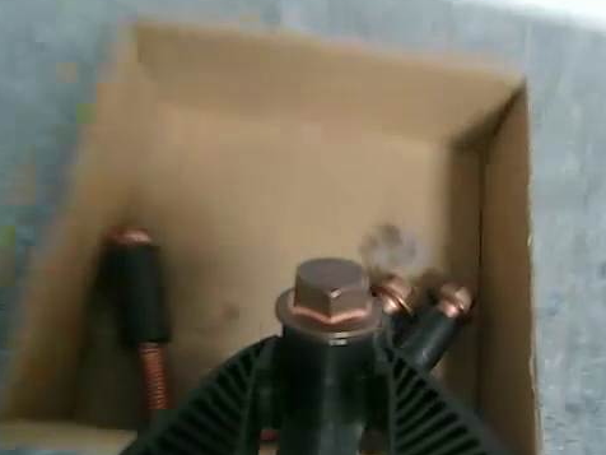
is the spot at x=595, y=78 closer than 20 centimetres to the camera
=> no
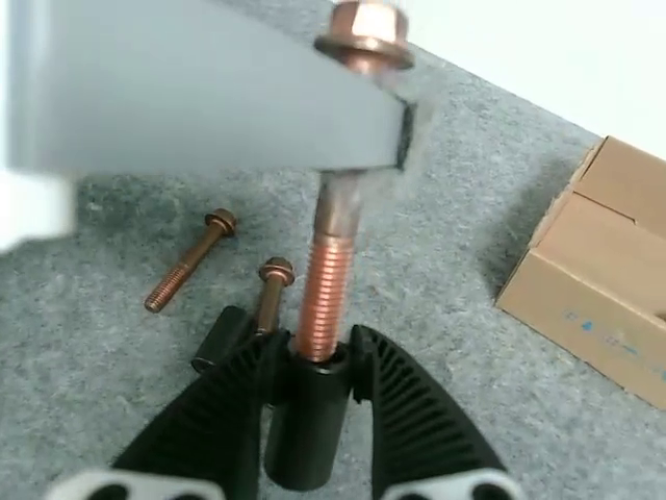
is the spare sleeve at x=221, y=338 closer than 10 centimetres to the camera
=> no
